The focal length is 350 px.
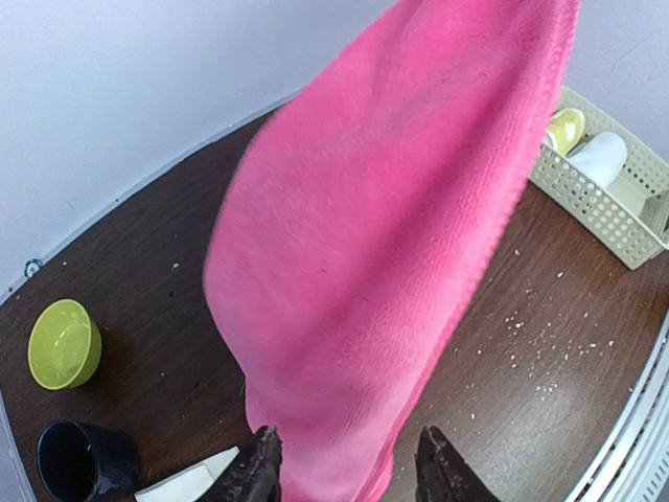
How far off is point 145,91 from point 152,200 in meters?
0.167

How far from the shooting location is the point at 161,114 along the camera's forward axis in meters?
0.466

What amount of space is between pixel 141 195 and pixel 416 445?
51.6cm

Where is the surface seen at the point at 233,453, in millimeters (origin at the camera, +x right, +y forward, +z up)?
(-112, 312, -196)

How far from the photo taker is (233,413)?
336 mm

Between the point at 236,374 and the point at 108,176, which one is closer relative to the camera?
the point at 236,374

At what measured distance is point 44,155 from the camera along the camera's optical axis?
36.1 centimetres

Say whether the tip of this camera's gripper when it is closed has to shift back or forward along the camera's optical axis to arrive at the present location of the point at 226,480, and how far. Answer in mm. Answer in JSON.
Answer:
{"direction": "back", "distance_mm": 29}

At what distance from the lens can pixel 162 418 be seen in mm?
330

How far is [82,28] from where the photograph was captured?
0.289m

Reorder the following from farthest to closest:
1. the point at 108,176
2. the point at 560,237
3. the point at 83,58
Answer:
the point at 108,176 > the point at 560,237 > the point at 83,58

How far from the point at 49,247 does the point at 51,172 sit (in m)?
0.145

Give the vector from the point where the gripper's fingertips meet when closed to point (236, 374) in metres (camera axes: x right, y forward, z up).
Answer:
(-0.117, 0.265, -0.070)

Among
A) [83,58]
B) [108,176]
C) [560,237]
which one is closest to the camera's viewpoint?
[83,58]

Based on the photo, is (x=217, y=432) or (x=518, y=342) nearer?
(x=217, y=432)

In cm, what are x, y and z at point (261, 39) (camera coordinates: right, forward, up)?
(-13.3, 48.6, 36.3)

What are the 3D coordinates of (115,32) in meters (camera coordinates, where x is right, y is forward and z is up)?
(-0.299, 0.327, 0.299)

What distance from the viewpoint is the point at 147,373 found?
354 mm

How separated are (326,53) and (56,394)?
71.5 cm

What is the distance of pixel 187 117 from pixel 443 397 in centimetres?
54.6

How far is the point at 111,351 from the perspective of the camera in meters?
0.366

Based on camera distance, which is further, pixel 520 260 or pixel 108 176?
pixel 108 176

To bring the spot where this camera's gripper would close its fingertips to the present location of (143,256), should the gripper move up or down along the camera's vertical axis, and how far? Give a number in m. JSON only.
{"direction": "up", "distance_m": 0.060}

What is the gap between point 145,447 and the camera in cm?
31.3

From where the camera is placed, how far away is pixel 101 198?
482 millimetres

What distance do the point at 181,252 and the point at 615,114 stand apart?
2.740 ft

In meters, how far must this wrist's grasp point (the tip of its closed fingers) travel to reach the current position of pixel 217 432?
0.298
